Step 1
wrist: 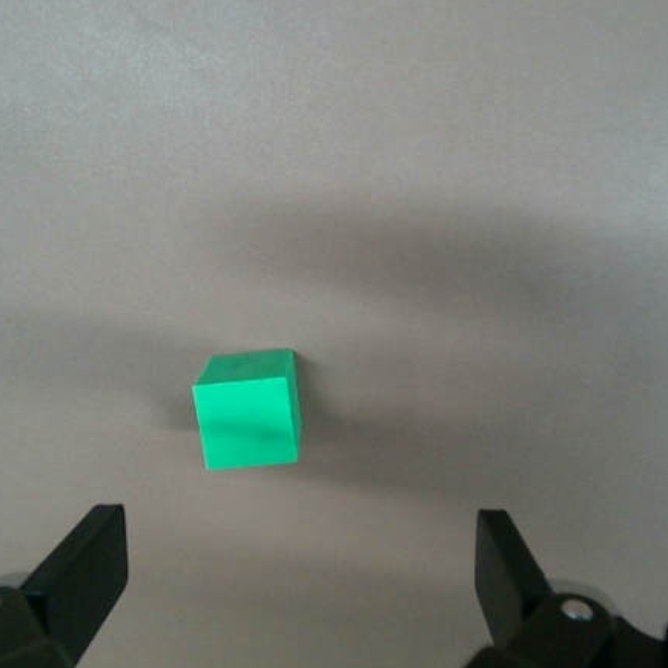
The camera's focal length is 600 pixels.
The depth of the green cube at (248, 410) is 8.1 inches.
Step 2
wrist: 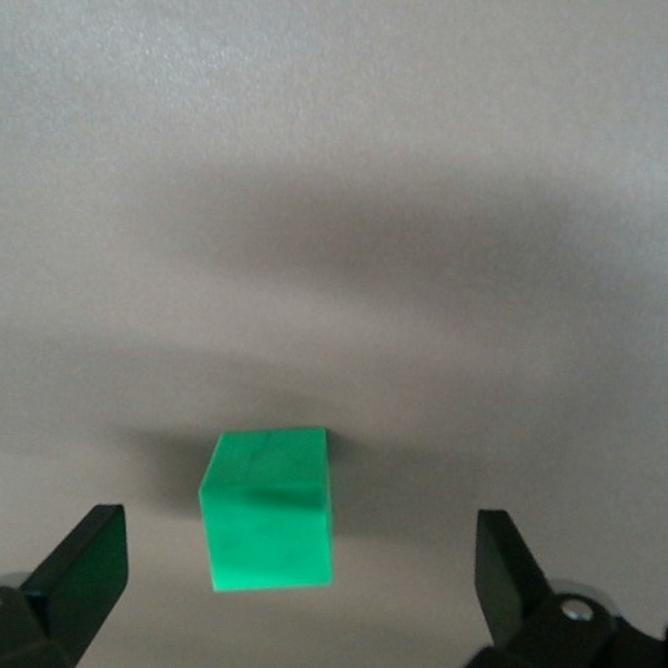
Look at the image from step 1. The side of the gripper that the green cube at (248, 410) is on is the left.
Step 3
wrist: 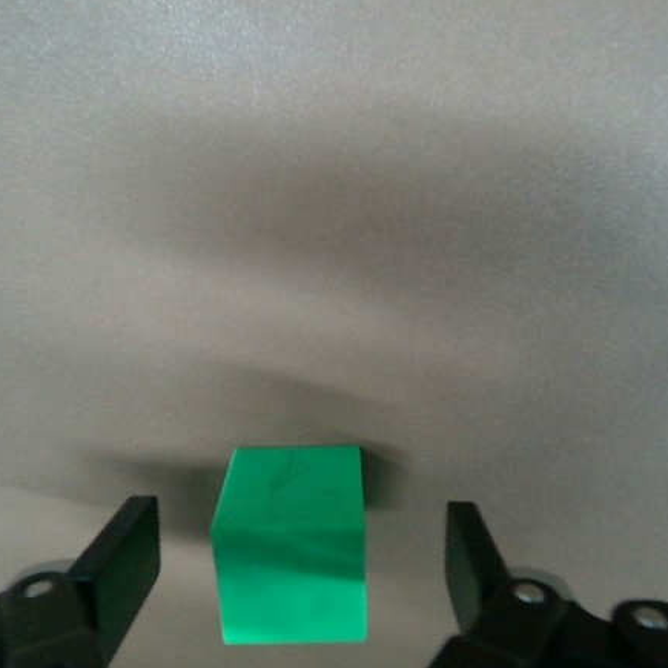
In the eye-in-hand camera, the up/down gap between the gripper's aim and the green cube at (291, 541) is 0.7 inches up.
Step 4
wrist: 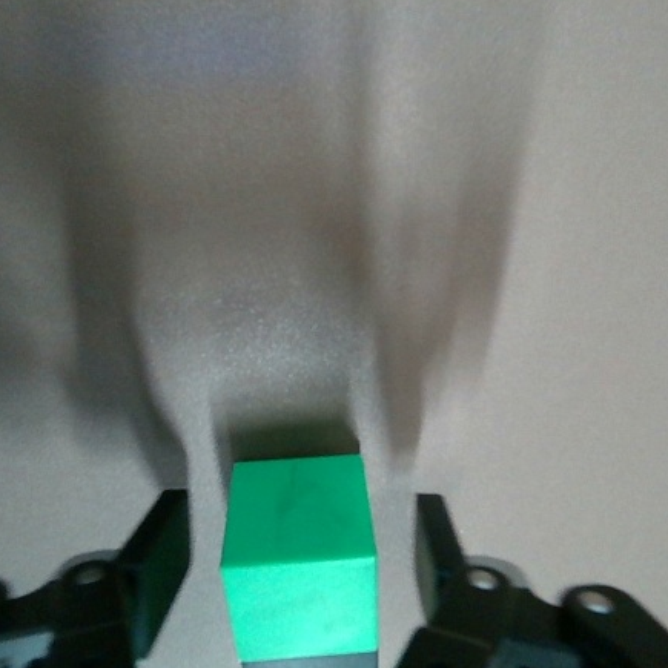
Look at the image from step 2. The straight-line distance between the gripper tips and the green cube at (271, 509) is 0.7 inches.
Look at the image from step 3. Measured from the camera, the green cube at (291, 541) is 5.1 inches away.
